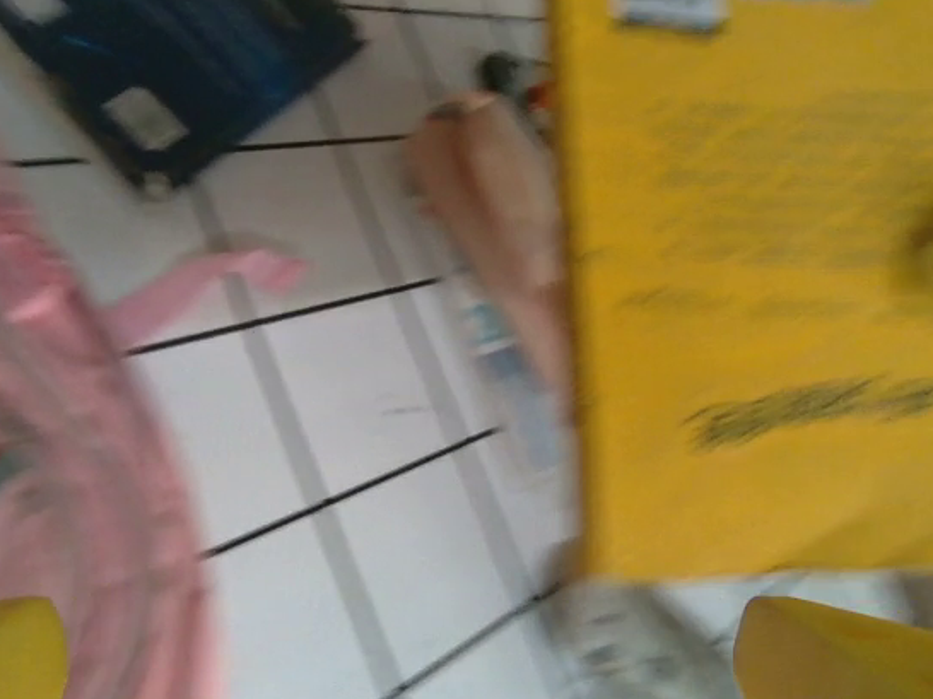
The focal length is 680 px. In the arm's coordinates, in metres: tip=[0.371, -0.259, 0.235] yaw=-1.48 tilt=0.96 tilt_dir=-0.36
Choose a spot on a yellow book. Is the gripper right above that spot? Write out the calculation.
Yellow book: at (751, 111)
Spot straight below the gripper: (134, 637)
Offset right in the image ≈ 0.120 m
Offset up in the image ≈ 0.145 m
Image right, in the arm's axes = (cos(yaw), sin(yaw)) = (cos(-1.48), sin(-1.48)) = (0.091, -0.996)
Image up, in the arm's axes = (-sin(yaw), cos(yaw)) = (0.996, 0.091)
Move = offset right × image right + offset up × image up = 0.120 × (0.091, -0.996) + 0.145 × (0.996, 0.091) = (0.155, -0.106) m
Target = tip + move = (0.371, -0.259) + (0.155, -0.106) = (0.526, -0.365) m
Distance to move = √(0.155² + (-0.106)²) = 0.188 m
Lined up (within 0.02 m)? 0.188 ≥ 0.02, so no
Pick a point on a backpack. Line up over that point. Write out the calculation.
Backpack: at (12, 474)
Spot straight below the gripper: (134, 637)
Offset right in the image ≈ -0.045 m
Offset up in the image ≈ 0.050 m
Image right, in the arm's axes = (cos(yaw), sin(yaw)) = (cos(-1.48), sin(-1.48)) = (0.091, -0.996)
Image up, in the arm's axes = (-sin(yaw), cos(yaw)) = (0.996, 0.091)
Move = offset right × image right + offset up × image up = -0.045 × (0.091, -0.996) + 0.050 × (0.996, 0.091) = (0.046, 0.049) m
Target = tip + move = (0.371, -0.259) + (0.046, 0.049) = (0.417, -0.210) m
Distance to move = √(0.046² + 0.049²) = 0.067 m
Lined up to begin with (within 0.02 m)? 0.067 ≥ 0.02, so no
